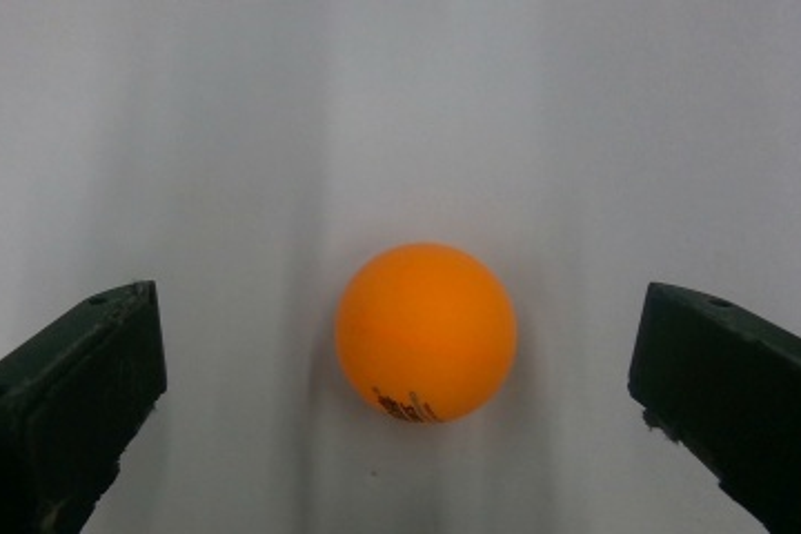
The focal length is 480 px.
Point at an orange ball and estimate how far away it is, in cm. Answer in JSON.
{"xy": [426, 332], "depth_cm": 9.7}
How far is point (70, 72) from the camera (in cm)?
15.5
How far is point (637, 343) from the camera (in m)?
0.092
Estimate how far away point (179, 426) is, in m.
0.138
